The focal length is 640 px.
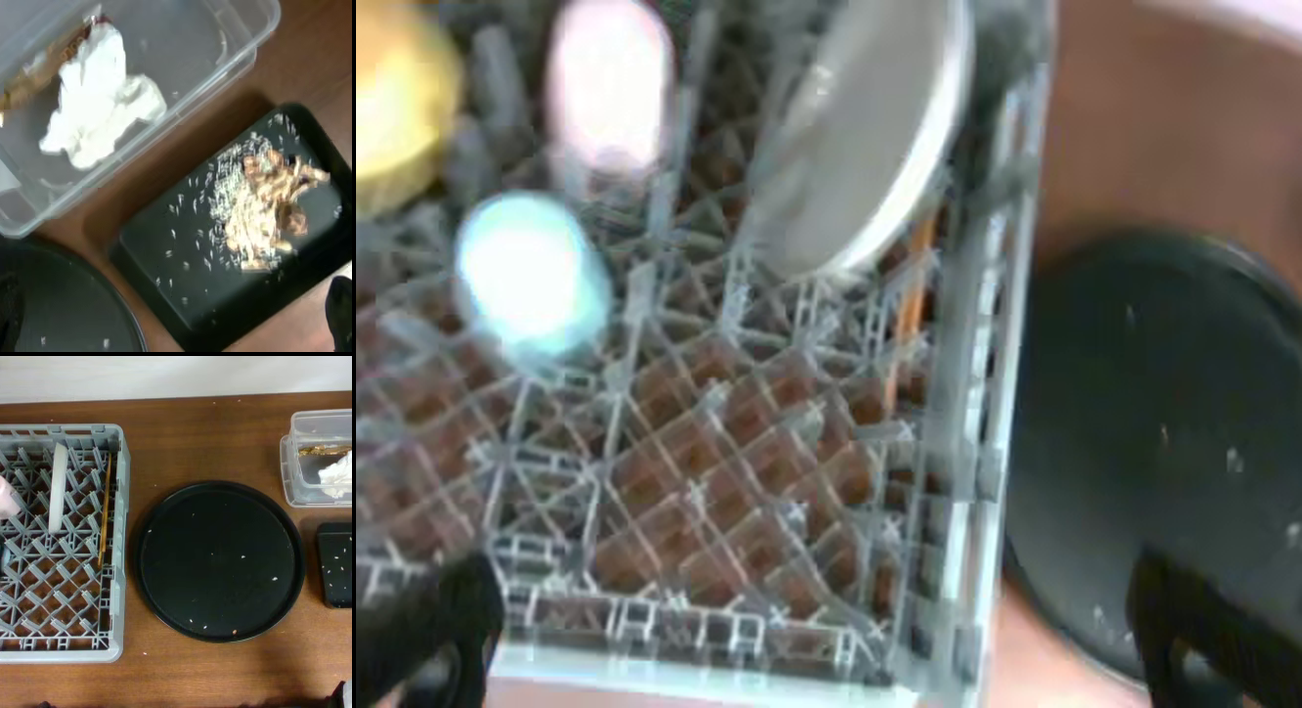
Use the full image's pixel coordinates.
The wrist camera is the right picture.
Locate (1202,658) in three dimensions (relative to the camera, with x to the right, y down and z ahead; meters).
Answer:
(0.047, 0.038, 0.080)

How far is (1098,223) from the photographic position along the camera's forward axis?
53.9 centimetres

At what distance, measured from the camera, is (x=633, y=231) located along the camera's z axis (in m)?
0.413

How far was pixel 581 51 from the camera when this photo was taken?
0.328 metres

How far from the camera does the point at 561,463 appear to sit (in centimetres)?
37.5

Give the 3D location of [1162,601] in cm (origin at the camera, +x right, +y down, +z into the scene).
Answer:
(4.6, 3.4, 8.7)

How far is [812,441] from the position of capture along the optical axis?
16.63 inches

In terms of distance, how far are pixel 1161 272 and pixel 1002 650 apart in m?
0.332

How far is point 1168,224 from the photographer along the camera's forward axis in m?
0.559

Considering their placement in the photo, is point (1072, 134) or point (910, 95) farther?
point (1072, 134)

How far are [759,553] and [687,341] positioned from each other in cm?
14.1

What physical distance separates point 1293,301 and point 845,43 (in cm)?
44.9

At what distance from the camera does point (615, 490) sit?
0.381 meters

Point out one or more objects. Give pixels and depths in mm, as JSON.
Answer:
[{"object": "light-blue cup", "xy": [533, 274], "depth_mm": 301}, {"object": "large round black tray", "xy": [1192, 433], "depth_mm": 518}]

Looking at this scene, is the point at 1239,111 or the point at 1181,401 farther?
the point at 1239,111

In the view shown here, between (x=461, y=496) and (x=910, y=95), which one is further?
(x=461, y=496)

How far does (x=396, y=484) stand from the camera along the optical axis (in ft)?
1.160

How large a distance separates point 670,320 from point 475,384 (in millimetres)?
120
